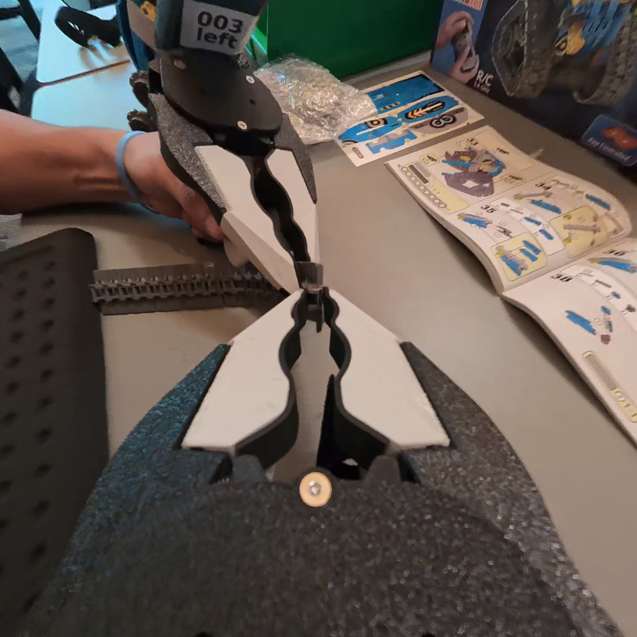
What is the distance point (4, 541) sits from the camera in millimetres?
150

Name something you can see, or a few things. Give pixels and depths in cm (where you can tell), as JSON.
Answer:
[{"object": "toy box", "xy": [551, 51], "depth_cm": 25.9}, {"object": "open instruction booklet", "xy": [534, 220], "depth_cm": 22.2}, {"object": "plastic bag", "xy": [310, 93], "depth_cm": 27.8}, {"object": "black perforated mat", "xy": [41, 344], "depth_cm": 20.3}, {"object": "chain", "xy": [165, 288]}, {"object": "sticker sheet", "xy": [406, 117], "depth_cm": 32.5}]

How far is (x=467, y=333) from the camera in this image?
0.672 feet

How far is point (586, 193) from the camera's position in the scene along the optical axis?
0.230 meters

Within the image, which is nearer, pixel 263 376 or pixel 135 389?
pixel 263 376

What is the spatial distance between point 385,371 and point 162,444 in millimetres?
62

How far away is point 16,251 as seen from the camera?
24.7 centimetres

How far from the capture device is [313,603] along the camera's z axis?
0.127 feet

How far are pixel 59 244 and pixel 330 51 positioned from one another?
38.0 centimetres

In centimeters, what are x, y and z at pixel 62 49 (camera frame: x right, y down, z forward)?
(-45.7, -47.9, 47.7)

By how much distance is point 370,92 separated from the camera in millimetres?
353

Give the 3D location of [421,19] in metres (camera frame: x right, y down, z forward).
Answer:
(0.134, -0.390, 0.349)

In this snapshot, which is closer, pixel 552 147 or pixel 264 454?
pixel 264 454

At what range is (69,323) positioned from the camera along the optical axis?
0.211m

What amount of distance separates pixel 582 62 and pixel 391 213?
215mm

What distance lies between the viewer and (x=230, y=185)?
15.0cm

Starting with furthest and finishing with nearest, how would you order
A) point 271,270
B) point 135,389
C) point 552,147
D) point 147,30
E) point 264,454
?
point 552,147
point 147,30
point 135,389
point 271,270
point 264,454

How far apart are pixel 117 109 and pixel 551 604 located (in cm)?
57.7
